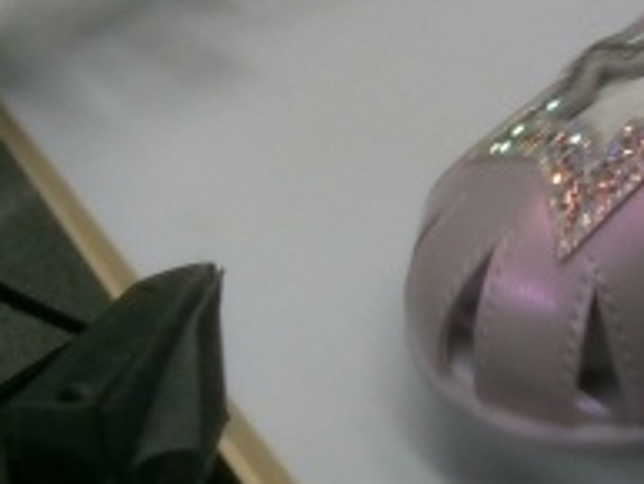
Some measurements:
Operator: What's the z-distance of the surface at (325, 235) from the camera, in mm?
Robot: 186 millimetres
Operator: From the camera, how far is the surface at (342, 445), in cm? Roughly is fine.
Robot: 14 centimetres
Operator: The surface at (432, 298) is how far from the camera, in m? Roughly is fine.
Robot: 0.13 metres
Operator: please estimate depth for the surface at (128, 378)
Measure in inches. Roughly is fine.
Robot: 3 inches
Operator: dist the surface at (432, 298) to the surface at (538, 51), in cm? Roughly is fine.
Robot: 11 centimetres
